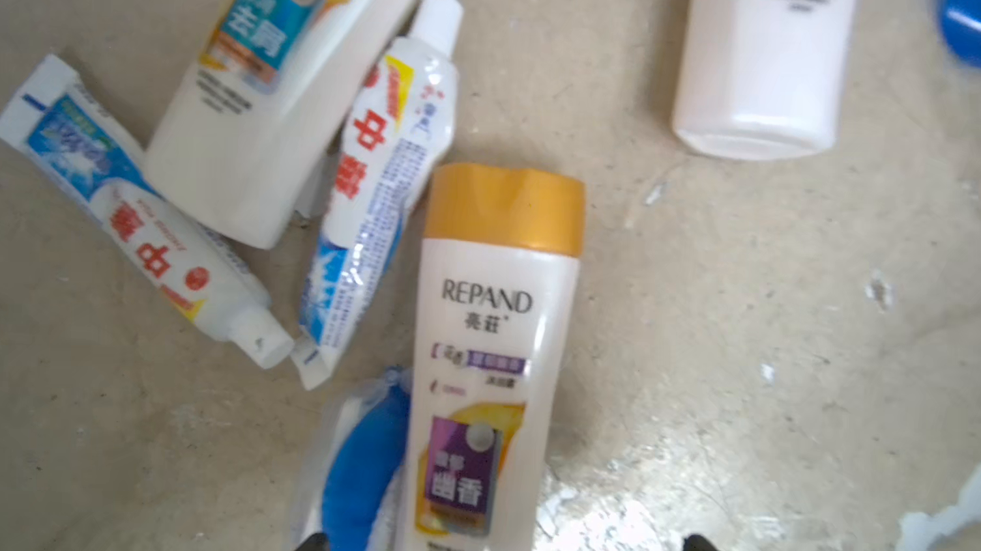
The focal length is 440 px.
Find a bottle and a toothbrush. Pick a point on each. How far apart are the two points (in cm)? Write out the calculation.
Bottle: pixel (491, 335), depth ≈ 10.8 cm
Toothbrush: pixel (356, 469), depth ≈ 12.1 cm
Difference in the image plane ≈ 5.2 cm
Depth difference = 12.1 - 10.8 = 1.3 cm
Total distance = √(difference in the image plane² + depth difference²) = √(5.2² + 1.3²) = 5.4 cm
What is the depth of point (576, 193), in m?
0.110
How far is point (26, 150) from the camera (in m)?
0.129
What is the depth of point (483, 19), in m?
0.126
